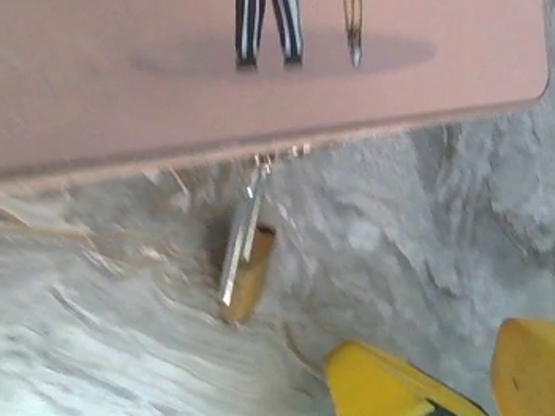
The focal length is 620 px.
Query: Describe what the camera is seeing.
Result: A pink item with rounded corners, printed with striped legs and a grey oval shadow, lies on a grey and white marbled surface. A thin metallic piece hangs from its edge, with a brownish-yellow tab beside it. Two yellow gripper fingers show at the lower right.
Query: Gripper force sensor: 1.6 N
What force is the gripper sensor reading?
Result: 1.6 N
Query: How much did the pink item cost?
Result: The photo can't show what the pink item cost.
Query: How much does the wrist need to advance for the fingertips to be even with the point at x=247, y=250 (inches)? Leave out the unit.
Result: 5.0
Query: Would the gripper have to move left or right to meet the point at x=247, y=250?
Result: right
